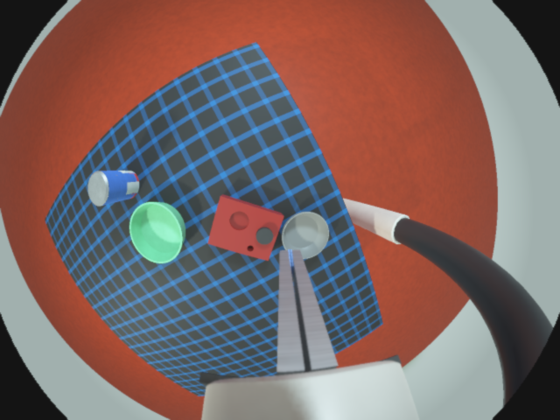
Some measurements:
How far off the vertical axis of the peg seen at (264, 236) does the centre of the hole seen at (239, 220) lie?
0.059 m
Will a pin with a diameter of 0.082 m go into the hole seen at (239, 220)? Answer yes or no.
no
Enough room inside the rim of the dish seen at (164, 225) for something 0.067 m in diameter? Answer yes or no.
yes
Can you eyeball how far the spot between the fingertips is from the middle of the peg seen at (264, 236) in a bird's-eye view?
0.059 m
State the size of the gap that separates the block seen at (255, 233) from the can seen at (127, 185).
0.204 m
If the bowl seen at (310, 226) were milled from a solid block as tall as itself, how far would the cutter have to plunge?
0.030 m
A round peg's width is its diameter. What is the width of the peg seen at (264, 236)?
0.035 m
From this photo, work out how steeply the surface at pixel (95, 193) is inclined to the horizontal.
0°
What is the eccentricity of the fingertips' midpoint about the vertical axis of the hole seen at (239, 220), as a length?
0.058 m
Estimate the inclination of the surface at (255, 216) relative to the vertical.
90°
